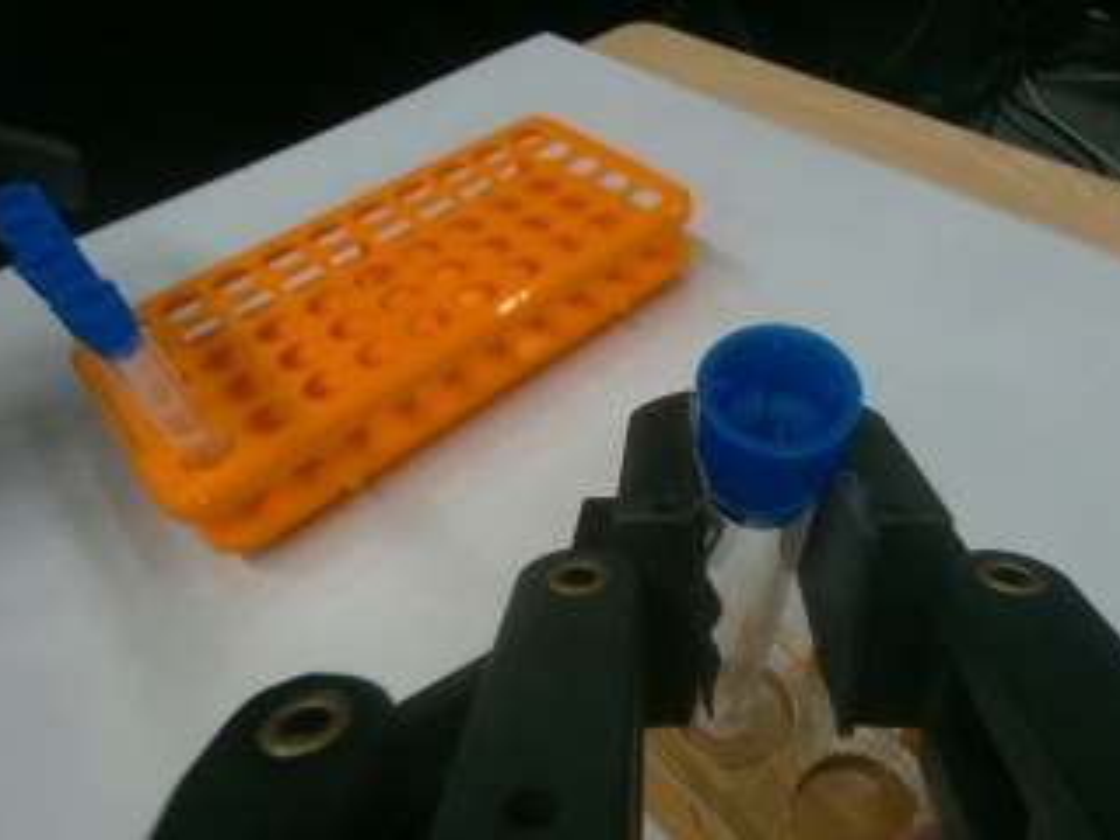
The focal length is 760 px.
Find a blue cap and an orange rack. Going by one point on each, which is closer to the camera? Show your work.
Blue cap: at (778, 421), depth ≈ 8.6 cm
Orange rack: at (407, 295), depth ≈ 31.6 cm
Comparison: 8.6 < 31.6
Answer: blue cap
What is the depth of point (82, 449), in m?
0.33
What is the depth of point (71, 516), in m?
0.31
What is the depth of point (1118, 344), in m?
0.33
